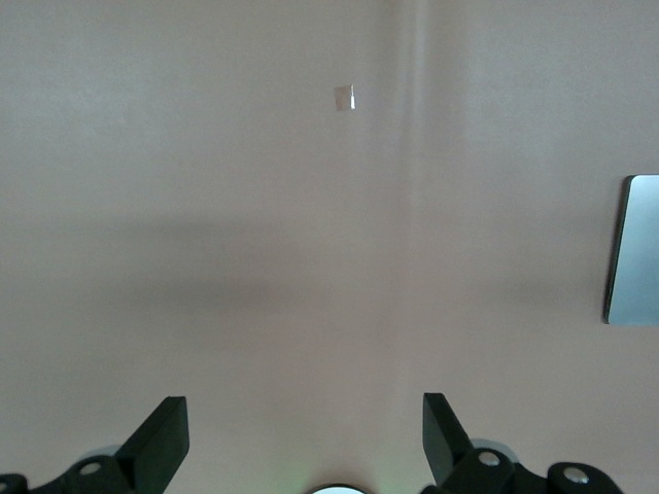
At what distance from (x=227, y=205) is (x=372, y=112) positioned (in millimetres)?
228

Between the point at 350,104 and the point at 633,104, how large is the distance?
0.355 metres

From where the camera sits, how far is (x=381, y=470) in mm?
641

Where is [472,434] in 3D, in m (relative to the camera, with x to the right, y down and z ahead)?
(0.218, 0.287, 0.620)

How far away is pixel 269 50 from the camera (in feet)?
1.624

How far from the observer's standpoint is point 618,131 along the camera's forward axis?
1.658 ft

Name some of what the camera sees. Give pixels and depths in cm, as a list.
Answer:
- laptop (633, 250): 53.8 cm

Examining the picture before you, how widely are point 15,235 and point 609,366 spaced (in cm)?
88.3

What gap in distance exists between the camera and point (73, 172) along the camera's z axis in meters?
0.540

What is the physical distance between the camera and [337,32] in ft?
1.599

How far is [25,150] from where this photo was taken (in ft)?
1.756

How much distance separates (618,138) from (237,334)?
0.580 m

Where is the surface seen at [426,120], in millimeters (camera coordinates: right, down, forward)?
(120, -167, 509)

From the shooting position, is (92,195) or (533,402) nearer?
(92,195)

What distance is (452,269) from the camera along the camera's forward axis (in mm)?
556

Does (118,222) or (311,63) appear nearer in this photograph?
(311,63)

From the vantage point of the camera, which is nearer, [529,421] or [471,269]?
[471,269]

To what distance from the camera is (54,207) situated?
552mm
